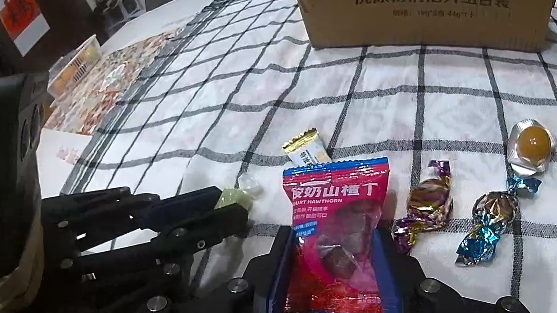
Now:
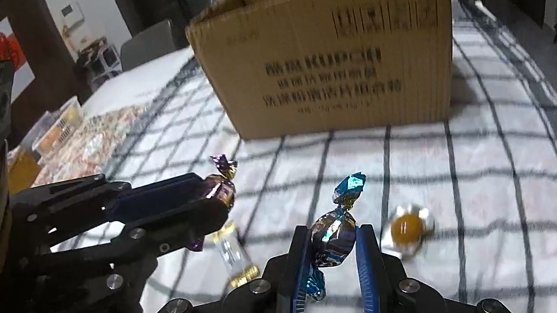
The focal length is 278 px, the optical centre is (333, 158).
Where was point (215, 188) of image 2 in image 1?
moved
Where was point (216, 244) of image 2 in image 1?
[291, 157]
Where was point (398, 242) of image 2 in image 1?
[526, 157]
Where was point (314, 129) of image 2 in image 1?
[404, 40]
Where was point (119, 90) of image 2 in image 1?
[142, 26]
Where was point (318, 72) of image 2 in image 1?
out of view
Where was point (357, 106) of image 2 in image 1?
[460, 17]
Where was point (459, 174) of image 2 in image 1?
out of view
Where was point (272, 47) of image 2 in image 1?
out of view
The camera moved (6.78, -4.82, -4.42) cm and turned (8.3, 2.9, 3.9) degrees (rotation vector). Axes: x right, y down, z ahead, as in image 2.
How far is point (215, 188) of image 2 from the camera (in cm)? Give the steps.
In image 1: it moved, so can't triangulate
Estimated depth ≈ 13.8 cm
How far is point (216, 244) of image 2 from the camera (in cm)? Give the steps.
In image 1: (291, 157)
Lens distortion: too large to triangulate
Estimated depth ≈ 22.3 cm
